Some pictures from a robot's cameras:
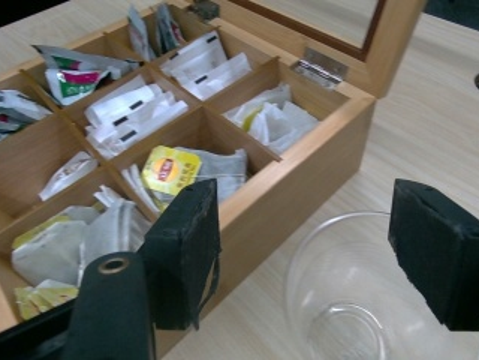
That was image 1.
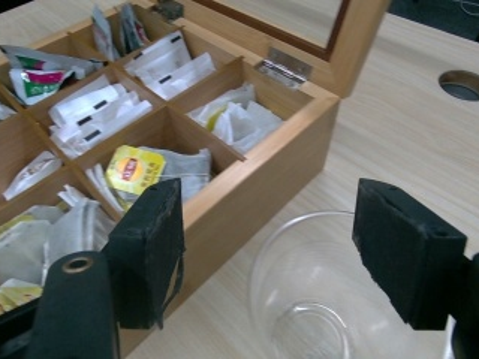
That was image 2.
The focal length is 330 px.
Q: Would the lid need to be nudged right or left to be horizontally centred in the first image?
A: left
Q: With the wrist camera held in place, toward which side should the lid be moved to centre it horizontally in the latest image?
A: left
